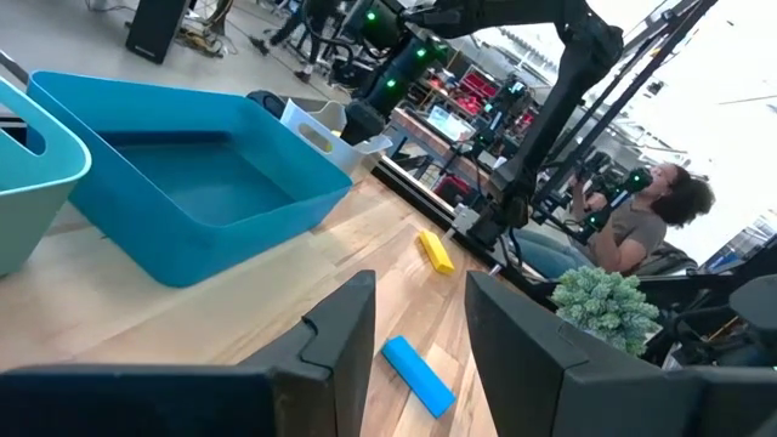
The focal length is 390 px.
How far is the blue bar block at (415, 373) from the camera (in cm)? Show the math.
True size ≈ 7.5 cm
Edges: (387, 341), (447, 409)
Apparent size = √((447 − 387)² + (409 − 341)²) = 91 px
Distance = focal length × true size ÷ apparent size = 390 × 7.5 ÷ 91 = 32.1 cm
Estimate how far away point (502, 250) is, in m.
0.76
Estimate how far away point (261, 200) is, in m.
0.45
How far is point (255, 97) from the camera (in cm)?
63.4
